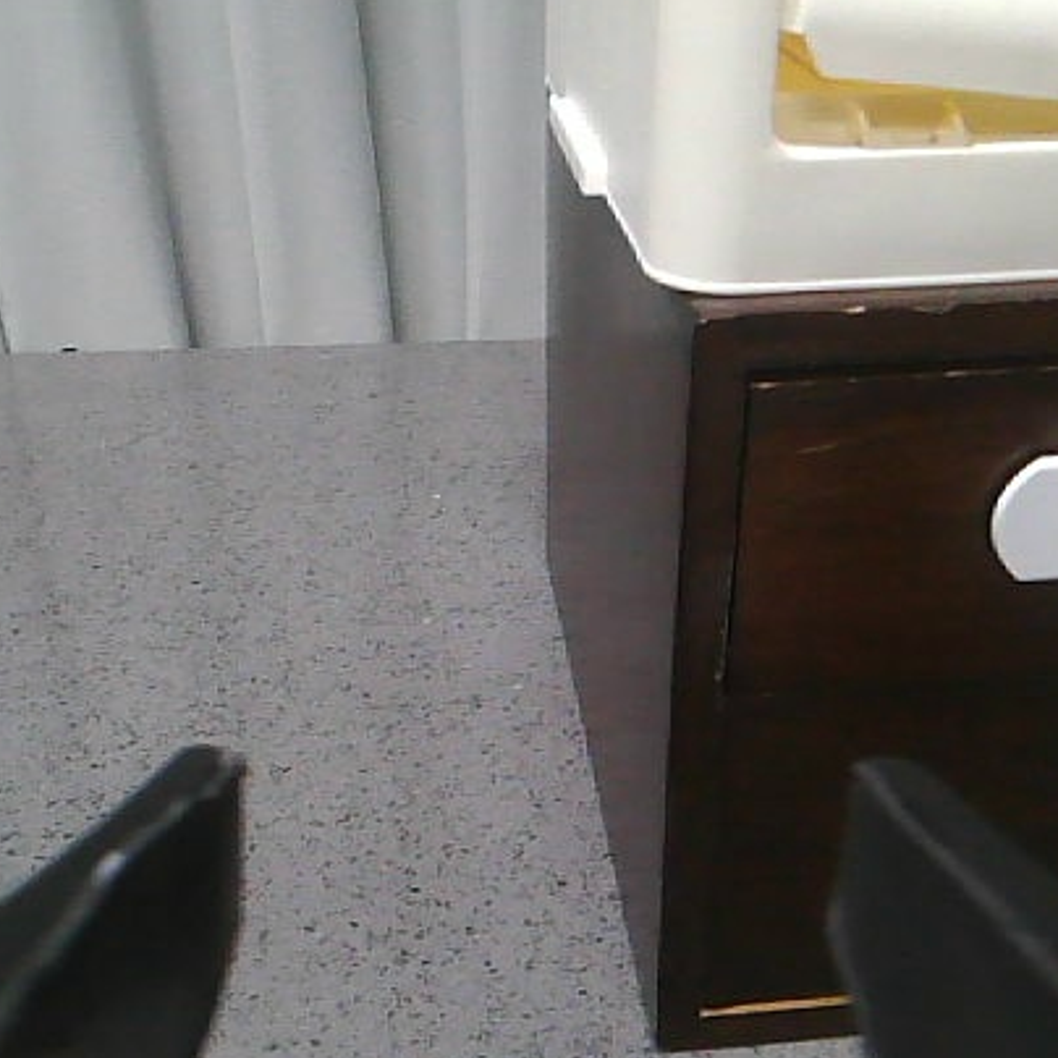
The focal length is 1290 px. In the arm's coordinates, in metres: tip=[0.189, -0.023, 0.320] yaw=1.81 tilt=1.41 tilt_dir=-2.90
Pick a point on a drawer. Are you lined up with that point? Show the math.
Drawer: at (1012, 593)
Spot straight below the gripper: below the picture
Error right in the picture ≈ 0.105 m
Error up in the picture ≈ 0.152 m
Picture right, in the arm's axes = (cos(yaw), sin(yaw)) = (cos(1.81), sin(1.81)) = (-0.237, 0.972)
Picture up, in the arm's axes = (-sin(yaw), cos(yaw)) = (-0.972, -0.237)
Move = error right × picture right + error up × picture up = 0.105 × (-0.237, 0.972) + 0.152 × (-0.972, -0.237) = (-0.173, 0.066) m
Target = tip + move = (0.189, -0.023) + (-0.173, 0.066) = (0.016, 0.043) m
Distance to move = √((-0.173)² + 0.066²) = 0.185 m
Lined up (within 0.02 m)? 0.185 ≥ 0.02, so no
